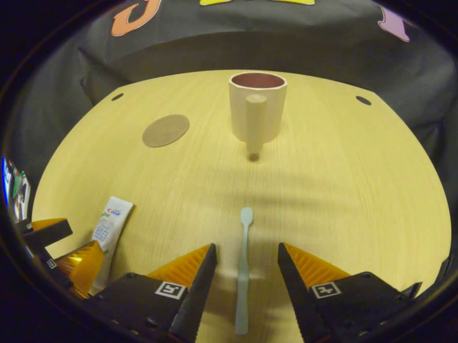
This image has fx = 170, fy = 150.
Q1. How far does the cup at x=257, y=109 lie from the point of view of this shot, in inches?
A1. Approximately 7.1 in.

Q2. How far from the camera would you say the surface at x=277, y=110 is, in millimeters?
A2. Approximately 227 mm.

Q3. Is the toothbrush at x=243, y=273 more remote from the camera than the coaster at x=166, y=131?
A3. Nope.

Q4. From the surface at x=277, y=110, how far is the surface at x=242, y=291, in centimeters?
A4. Approximately 26.3 cm.

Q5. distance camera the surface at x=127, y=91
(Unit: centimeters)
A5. Approximately 52.4 cm.

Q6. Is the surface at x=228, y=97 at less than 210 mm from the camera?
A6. Nope.

